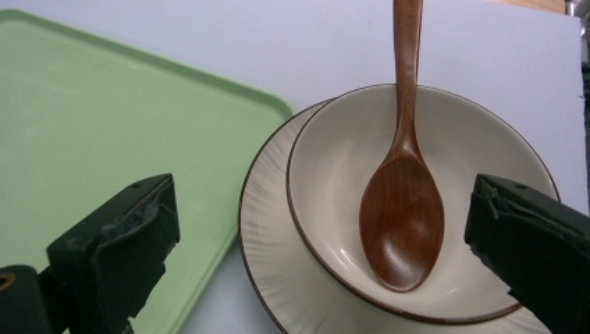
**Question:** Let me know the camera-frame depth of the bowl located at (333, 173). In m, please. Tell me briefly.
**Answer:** 0.174 m, roughly.

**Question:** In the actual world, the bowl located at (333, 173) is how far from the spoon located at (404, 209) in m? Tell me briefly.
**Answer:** roughly 0.043 m

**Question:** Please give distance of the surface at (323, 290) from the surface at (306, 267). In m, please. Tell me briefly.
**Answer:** Best guess: 0.016 m.

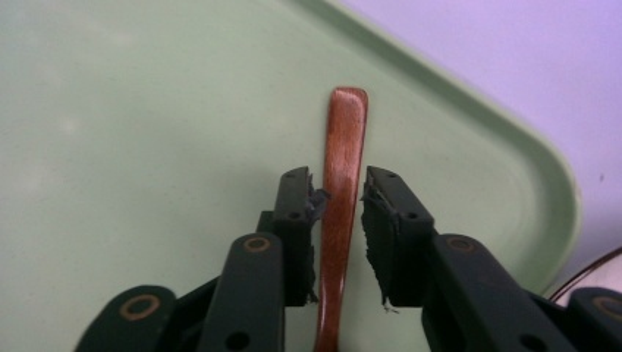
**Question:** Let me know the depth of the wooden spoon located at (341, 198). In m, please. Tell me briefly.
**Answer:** 0.135 m, roughly.

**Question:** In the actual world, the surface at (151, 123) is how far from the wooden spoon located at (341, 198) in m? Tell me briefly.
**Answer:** roughly 0.092 m

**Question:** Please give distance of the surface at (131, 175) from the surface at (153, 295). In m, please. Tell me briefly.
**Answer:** Best guess: 0.103 m.

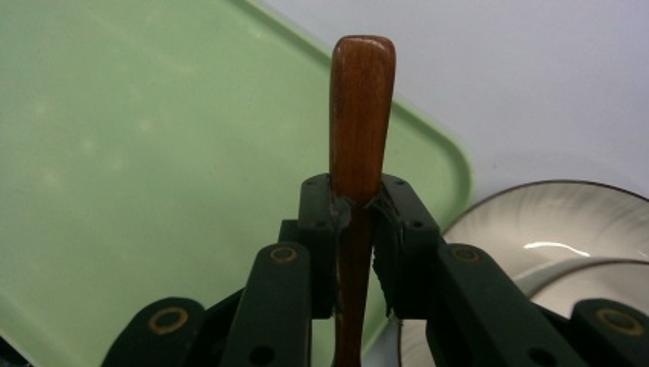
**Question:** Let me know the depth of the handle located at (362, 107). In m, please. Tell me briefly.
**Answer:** 0.082 m, roughly.

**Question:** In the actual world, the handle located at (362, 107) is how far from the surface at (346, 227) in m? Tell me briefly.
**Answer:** roughly 0.032 m

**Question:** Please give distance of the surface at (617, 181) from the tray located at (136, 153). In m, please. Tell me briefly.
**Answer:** Best guess: 0.313 m.

